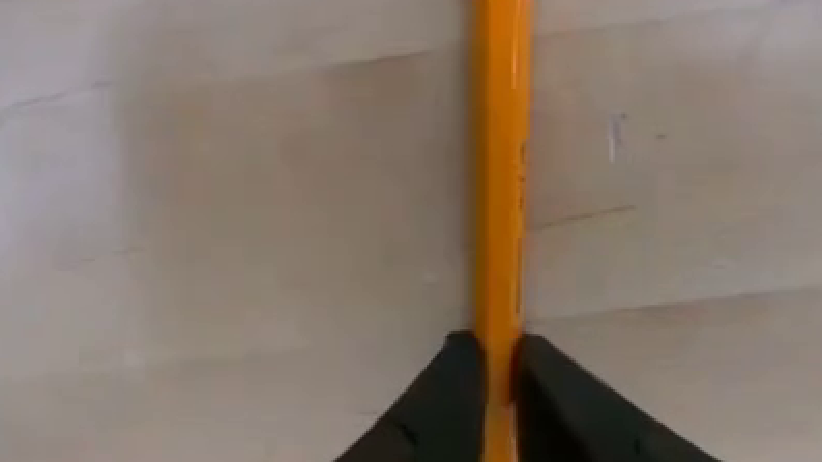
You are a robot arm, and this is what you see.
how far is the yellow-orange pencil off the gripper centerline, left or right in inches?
left 0.1
